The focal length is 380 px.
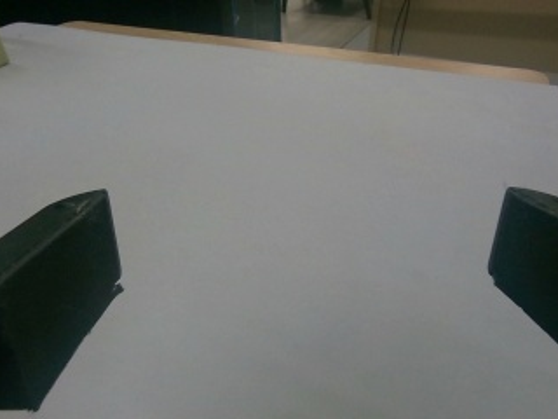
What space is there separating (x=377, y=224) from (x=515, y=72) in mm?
376

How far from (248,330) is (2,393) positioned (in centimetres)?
12.5

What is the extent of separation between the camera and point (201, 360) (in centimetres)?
16.7

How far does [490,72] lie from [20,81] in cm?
56.1

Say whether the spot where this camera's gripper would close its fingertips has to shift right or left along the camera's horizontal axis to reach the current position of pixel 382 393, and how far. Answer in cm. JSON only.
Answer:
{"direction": "right", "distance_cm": 3.4}

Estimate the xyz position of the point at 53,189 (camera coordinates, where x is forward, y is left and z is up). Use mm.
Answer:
(270, 162, 14)

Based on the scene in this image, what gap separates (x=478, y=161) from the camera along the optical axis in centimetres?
28.0

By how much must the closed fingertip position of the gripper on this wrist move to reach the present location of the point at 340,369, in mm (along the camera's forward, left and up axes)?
(49, -18, -62)

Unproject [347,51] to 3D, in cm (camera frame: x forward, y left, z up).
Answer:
(54.2, -9.9, 22.6)

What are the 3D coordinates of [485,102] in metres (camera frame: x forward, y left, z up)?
(0.357, -0.195, 0.101)

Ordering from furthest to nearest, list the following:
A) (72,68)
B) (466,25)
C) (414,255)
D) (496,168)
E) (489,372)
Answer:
(466,25)
(72,68)
(496,168)
(414,255)
(489,372)

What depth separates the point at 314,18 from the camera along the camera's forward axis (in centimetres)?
309.9

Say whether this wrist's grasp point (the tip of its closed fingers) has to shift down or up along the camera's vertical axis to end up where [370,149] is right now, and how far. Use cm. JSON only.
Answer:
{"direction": "up", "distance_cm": 5.3}

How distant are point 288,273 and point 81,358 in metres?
0.106

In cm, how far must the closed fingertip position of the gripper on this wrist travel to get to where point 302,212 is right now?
13.0

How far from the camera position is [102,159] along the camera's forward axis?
29.9 centimetres

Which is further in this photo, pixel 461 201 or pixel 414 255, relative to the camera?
pixel 461 201

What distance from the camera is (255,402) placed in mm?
152

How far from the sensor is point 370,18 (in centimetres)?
307.2

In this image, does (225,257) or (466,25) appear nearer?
(225,257)

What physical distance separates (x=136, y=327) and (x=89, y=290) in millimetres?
116

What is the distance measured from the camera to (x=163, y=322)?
0.597 feet

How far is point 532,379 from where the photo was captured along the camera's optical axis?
15.8 centimetres

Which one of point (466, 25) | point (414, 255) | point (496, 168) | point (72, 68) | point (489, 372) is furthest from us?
point (466, 25)

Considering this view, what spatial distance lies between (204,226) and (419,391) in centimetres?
14.5

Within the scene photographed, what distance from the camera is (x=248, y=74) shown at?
0.433 m

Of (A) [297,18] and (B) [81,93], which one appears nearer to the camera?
(B) [81,93]
